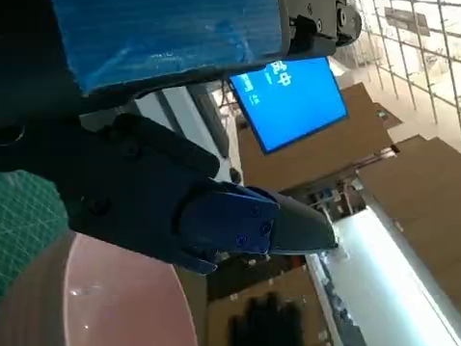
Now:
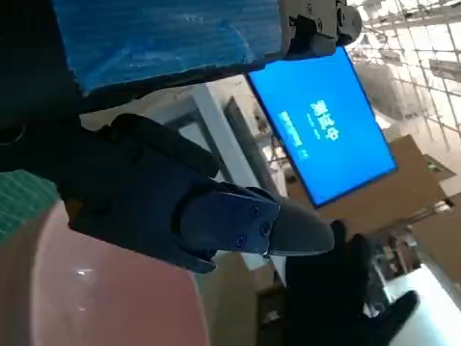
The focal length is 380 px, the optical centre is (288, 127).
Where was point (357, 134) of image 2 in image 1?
[310, 80]
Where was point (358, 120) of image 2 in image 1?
[312, 68]
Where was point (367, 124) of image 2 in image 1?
[322, 72]
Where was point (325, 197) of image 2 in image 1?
[276, 143]
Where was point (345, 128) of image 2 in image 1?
[298, 75]
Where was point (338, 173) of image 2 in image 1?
[290, 120]
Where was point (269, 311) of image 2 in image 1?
[220, 252]
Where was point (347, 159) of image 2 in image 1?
[299, 106]
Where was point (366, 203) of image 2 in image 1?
[317, 149]
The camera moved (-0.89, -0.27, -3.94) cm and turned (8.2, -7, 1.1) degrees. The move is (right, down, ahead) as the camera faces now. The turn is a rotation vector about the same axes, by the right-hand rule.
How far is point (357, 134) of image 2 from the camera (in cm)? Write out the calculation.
Match in image 1: (310, 80)
Lens distortion: small
With the camera's turn undone = (310, 80) rotated by (-8.2, 7, -1.1) degrees = (356, 134)
Shift in x = 356 - 357 = -1 px, too small to triangulate
Estimated depth ≈ 138.9 cm
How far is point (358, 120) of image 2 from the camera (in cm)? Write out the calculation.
Match in image 1: (312, 68)
Lens distortion: small
With the camera's turn undone = (312, 68) rotated by (-8.2, 7, -1.1) degrees = (358, 122)
Shift in y = 122 - 120 = 2 px, too small to triangulate
Estimated depth ≈ 138.3 cm
